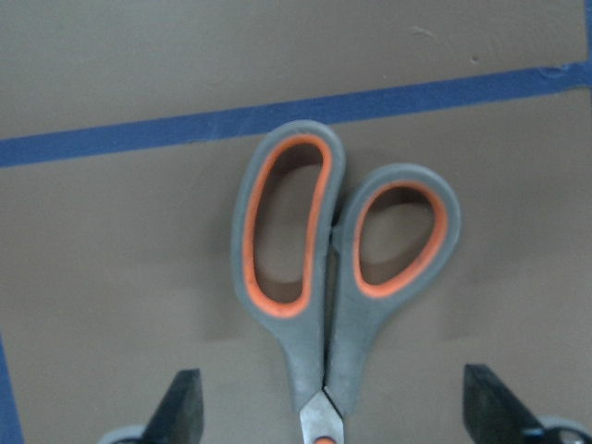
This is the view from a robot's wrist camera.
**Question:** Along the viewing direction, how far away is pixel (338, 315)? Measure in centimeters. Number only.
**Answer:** 15

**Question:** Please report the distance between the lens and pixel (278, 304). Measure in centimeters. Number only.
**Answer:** 16

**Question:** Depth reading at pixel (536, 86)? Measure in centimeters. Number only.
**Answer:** 15

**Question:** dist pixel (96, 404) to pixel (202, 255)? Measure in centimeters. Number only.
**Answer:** 7

